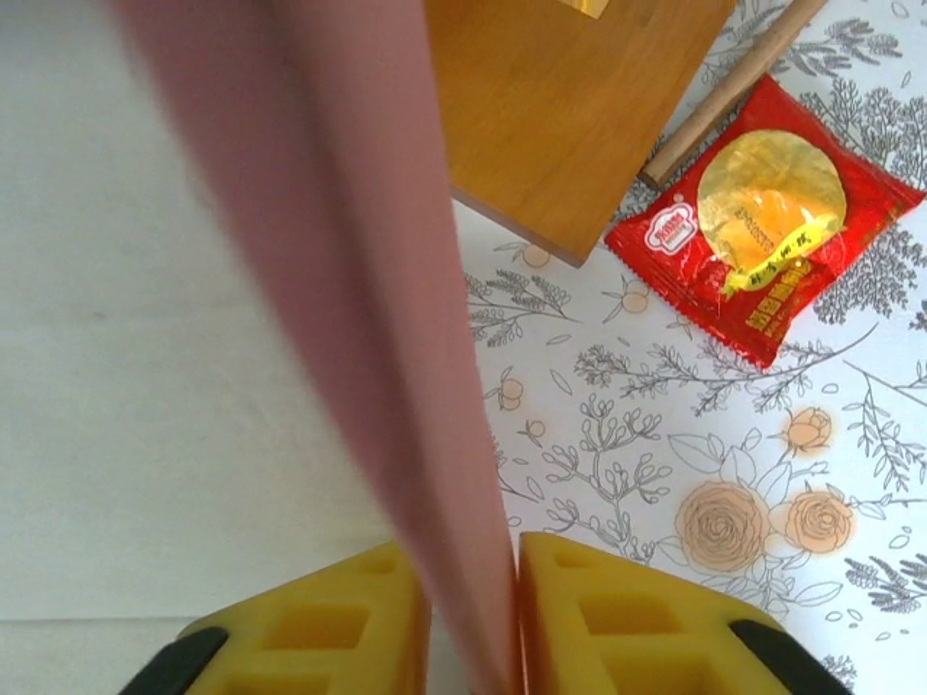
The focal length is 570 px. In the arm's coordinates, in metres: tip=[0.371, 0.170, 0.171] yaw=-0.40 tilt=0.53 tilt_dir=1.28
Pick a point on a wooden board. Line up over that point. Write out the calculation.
Wooden board: at (561, 97)
Going straight down, the gripper lands at: (493, 458)
Gap right in the image ≈ 0.031 m
Gap up in the image ≈ 0.152 m
Image right, in the arm's axes = (cos(yaw), sin(yaw)) = (cos(-0.40), sin(-0.40)) = (0.921, -0.389)
Image up, in the arm's axes = (-sin(yaw), cos(yaw)) = (0.389, 0.921)
Move = gap right × image right + gap up × image up = 0.031 × (0.921, -0.389) + 0.152 × (0.389, 0.921) = (0.088, 0.128) m
Goal = tip + move = (0.371, 0.170) + (0.088, 0.128) = (0.459, 0.298) m
Length of the move = √(0.088² + 0.128²) = 0.155 m
Lined up to begin with (within 0.02 m)? 0.155 ≥ 0.02, so no
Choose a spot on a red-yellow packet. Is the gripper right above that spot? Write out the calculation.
Red-yellow packet: at (777, 209)
Going straight down, the gripper lands at: (493, 458)
Gap right in the image ≈ 0.119 m
Gap up in the image ≈ 0.102 m
Image right, in the arm's axes = (cos(yaw), sin(yaw)) = (cos(-0.40), sin(-0.40)) = (0.921, -0.389)
Image up, in the arm's axes = (-sin(yaw), cos(yaw)) = (0.389, 0.921)
Move = gap right × image right + gap up × image up = 0.119 × (0.921, -0.389) + 0.102 × (0.389, 0.921) = (0.149, 0.048) m
Goal = tip + move = (0.371, 0.170) + (0.149, 0.048) = (0.520, 0.218) m
Length of the move = √(0.149² + 0.048²) = 0.157 m
Lined up (within 0.02 m)? 0.157 ≥ 0.02, so no
